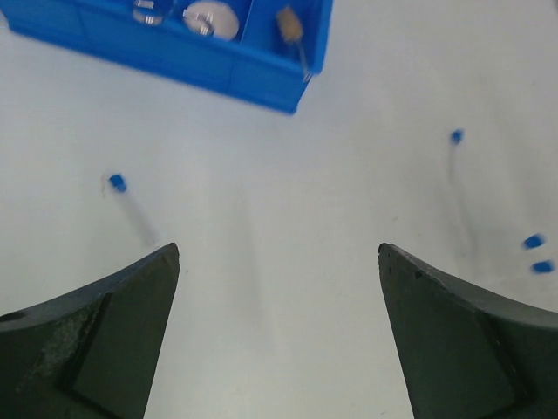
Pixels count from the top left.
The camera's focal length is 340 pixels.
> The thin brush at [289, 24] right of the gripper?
Yes.
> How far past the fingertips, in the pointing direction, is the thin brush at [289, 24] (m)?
0.386 meters.
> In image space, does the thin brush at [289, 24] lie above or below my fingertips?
Above.
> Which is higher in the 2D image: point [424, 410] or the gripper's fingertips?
The gripper's fingertips.
